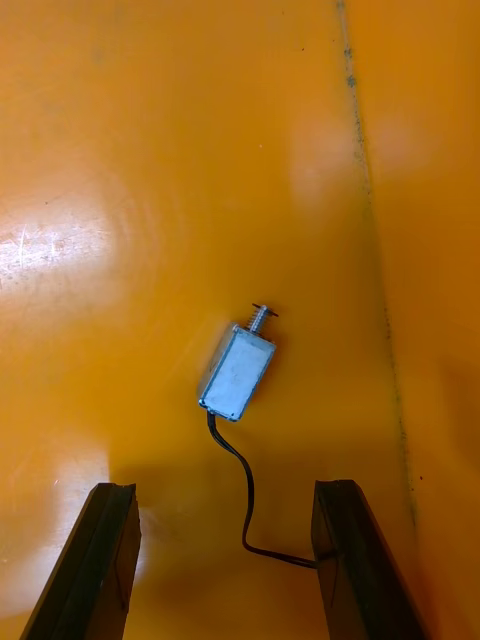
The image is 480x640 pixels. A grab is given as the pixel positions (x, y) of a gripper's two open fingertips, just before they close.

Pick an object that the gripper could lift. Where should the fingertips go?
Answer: [[178, 324], [299, 381]]

